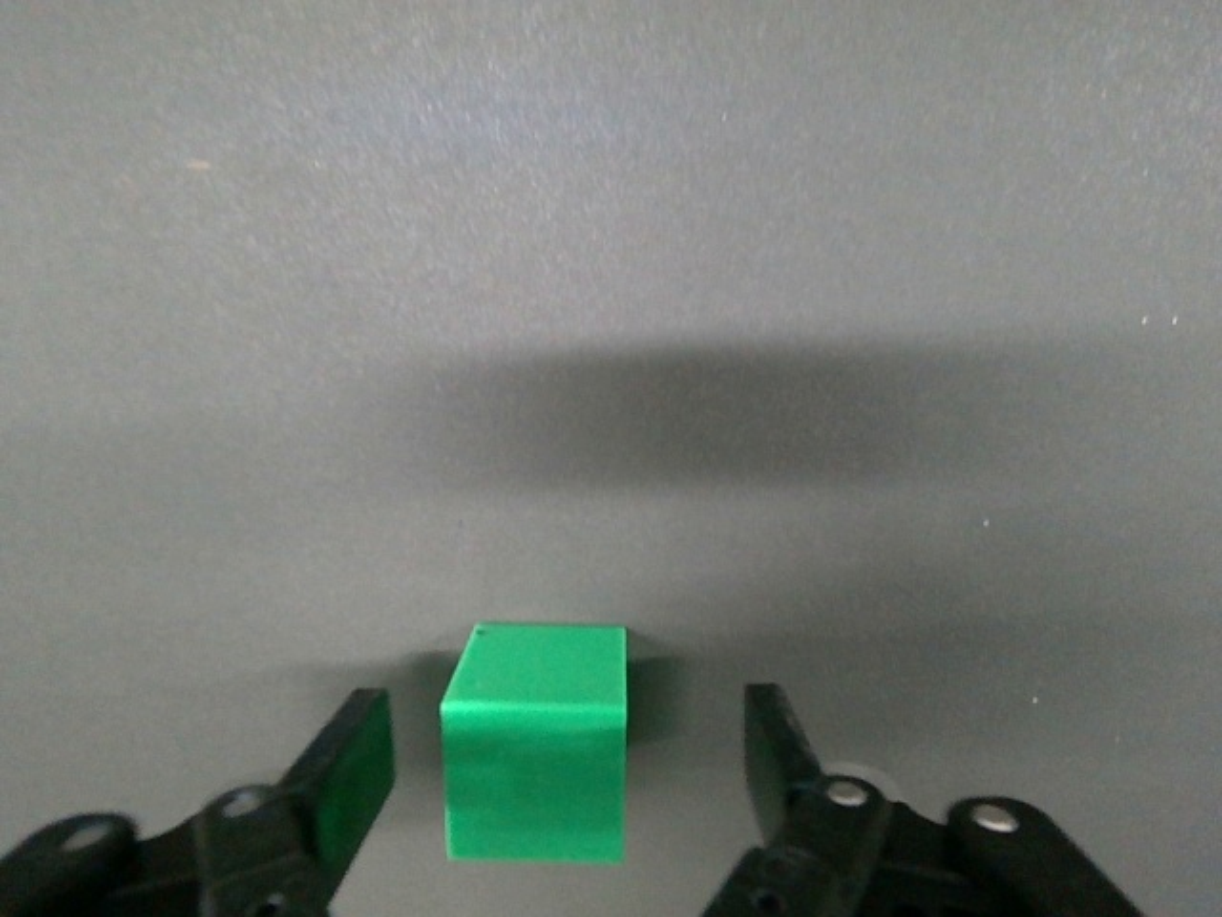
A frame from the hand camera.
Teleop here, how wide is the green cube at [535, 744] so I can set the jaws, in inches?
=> 1.4
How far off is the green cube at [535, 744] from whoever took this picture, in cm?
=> 14.0
